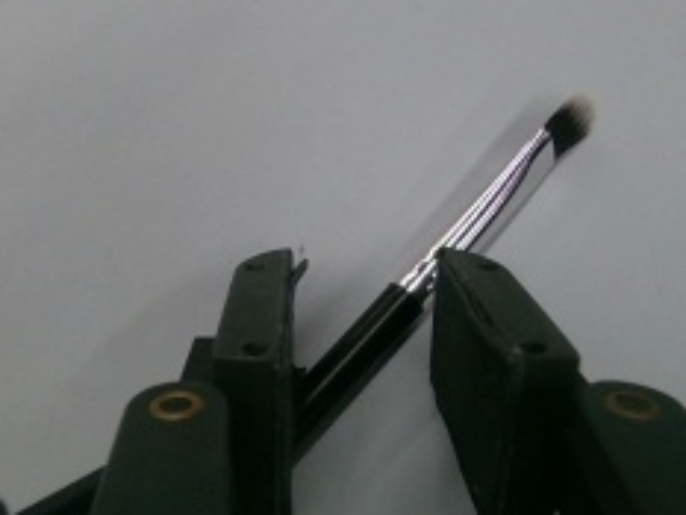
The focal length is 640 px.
(1) Is point x=552, y=45 less than 10 in out from the lens? Reply YES or NO.
Solution: YES
(2) Give me the depth of point x=540, y=36.
Solution: 5.4 in
(3) What is the Euclidean distance between the brush located at x=499, y=195 and point x=78, y=313?
Solution: 3.2 in
(4) So how far away from us is the brush located at x=499, y=195 in this picture?
Solution: 4.8 in
(5) what is distance of point x=78, y=313 to the camera
Solution: 4.4 in
(6) Estimate how far from the lens point x=133, y=219 is.
Solution: 4.7 in
(7) Could you estimate how far point x=363, y=116 is from the camera?
Solution: 5.1 in
(8) Estimate depth: point x=207, y=145.
Solution: 4.9 in
